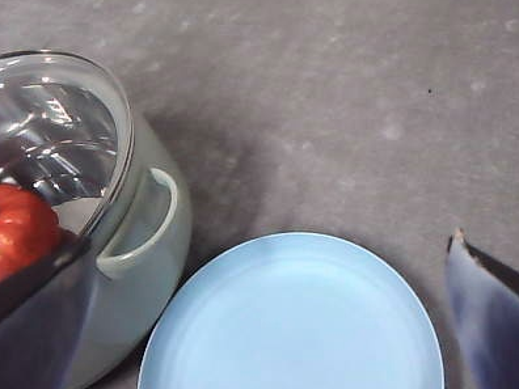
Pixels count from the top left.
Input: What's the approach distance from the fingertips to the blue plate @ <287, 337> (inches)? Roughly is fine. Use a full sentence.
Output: Along the gripper's pointing direction, the blue plate @ <287, 337> lies ahead of the fingertips by 9 in.
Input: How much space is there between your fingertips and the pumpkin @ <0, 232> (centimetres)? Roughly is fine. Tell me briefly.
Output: Straight-line range from the fingertips to the pumpkin @ <0, 232>: 33 cm.
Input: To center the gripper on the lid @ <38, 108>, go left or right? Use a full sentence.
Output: To bring the tool in line with the lid @ <38, 108>, nudge it left.
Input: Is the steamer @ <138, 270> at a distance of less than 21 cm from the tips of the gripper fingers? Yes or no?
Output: No.
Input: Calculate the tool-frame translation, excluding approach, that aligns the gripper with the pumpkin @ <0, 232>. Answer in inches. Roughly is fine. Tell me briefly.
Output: The gripper should go 7 in left and 5 in down.
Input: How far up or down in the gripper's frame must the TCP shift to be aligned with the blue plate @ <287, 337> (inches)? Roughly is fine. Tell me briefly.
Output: Shift 8 in down.
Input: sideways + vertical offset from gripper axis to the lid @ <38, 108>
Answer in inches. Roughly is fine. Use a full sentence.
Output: It's 7 in left and 3 in down in the gripper's frame.
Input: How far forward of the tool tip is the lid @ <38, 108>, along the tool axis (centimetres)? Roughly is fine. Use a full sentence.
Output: The approach-axis offset between the TCP and the lid @ <38, 108> is 33 cm.
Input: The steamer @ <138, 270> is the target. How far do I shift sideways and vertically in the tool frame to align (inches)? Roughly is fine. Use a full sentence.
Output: It's 3 in left and 6 in down in the gripper's frame.
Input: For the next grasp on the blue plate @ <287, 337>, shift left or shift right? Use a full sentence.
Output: The side of the gripper that the blue plate @ <287, 337> is on is the right.
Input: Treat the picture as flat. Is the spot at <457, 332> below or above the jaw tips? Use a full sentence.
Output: In the picture, the spot at <457, 332> is below the jaw tips.
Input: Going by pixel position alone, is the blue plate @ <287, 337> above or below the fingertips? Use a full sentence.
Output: The blue plate @ <287, 337> appears below the fingertips in the photo.
